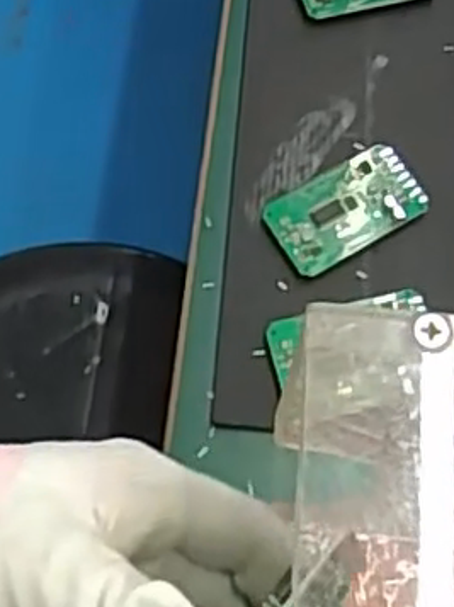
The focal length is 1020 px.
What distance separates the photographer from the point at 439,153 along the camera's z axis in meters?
0.523

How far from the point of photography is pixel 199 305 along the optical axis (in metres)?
0.480

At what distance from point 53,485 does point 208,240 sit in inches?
8.99

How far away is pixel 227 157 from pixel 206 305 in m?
0.079

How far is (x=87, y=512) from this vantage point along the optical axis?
274 mm

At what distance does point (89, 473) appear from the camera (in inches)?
11.21

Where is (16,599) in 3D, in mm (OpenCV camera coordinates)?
(-50, 68, 258)

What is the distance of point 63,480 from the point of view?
280 millimetres

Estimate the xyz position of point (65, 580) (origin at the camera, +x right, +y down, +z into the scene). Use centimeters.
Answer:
(-3.8, 6.4, 25.7)

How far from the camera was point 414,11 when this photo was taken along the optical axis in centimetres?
54.1

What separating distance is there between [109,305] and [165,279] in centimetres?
4.3

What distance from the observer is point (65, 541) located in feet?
0.861

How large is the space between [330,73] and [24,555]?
335 millimetres

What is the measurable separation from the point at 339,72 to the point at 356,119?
0.029 meters

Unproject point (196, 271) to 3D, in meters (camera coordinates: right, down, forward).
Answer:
(-0.014, -0.016, 0.486)

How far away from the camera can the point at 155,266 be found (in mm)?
727

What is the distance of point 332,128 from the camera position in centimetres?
51.0
